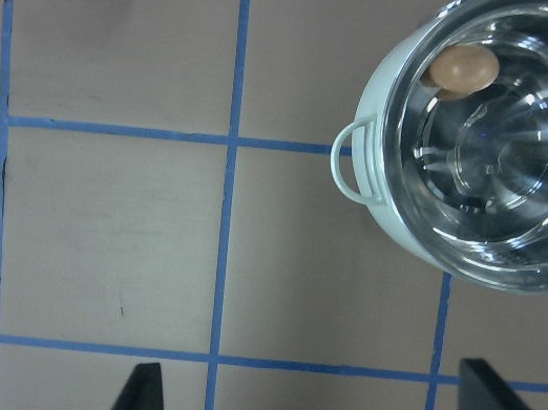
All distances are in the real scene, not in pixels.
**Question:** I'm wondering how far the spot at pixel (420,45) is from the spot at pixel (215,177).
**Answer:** ~24.2 cm

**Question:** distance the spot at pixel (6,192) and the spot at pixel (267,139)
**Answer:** ~27.4 cm

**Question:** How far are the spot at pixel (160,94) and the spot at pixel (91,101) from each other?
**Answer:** ~7.0 cm

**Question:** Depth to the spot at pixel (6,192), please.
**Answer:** ~49.9 cm

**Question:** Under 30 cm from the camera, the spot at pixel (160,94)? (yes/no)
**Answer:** no

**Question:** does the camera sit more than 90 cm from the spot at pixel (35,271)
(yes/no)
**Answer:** no

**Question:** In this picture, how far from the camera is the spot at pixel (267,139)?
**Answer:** ~50.7 cm

